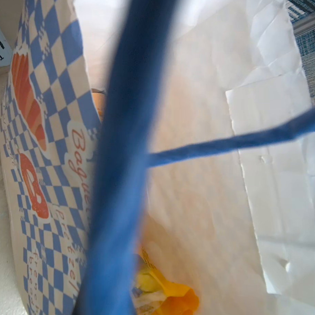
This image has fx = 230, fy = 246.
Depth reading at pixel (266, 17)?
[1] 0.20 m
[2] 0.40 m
[1]

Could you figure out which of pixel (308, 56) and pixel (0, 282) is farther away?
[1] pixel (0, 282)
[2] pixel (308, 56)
[2]

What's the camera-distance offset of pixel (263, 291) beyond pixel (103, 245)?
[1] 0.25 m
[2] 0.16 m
[2]

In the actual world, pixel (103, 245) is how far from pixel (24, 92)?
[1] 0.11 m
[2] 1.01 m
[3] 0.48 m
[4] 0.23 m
[1]

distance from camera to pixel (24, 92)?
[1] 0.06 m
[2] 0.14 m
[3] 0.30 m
[2]

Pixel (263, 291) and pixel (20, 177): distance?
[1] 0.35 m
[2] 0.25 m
[2]

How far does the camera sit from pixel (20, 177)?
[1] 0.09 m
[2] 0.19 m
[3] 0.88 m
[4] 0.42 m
[2]

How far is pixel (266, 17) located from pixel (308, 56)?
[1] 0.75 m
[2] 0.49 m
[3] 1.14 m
[1]

